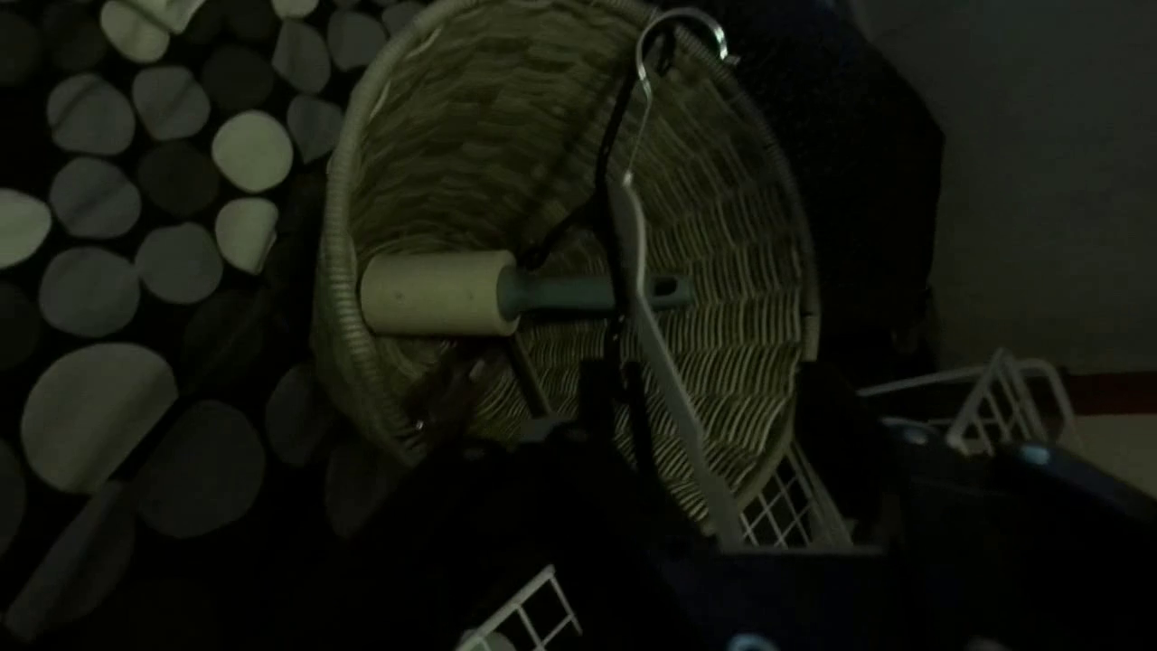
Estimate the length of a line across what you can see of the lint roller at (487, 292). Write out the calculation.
Physical size ≈ 5.9 cm
Opposite edges: (487, 251), (487, 334)
Apparent size = 334 - 251 = 83 px
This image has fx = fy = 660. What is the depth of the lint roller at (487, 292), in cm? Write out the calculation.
Depth = focal length × physical size / apparent size = 660 × 5.9 / 83 = 46.9 cm
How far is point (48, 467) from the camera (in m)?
0.367
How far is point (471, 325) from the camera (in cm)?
47.2
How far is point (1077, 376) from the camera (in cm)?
110.2
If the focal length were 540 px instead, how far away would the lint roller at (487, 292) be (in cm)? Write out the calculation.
Depth = focal length × physical size / apparent size = 540 × 5.9 / 83 = 38.4 cm
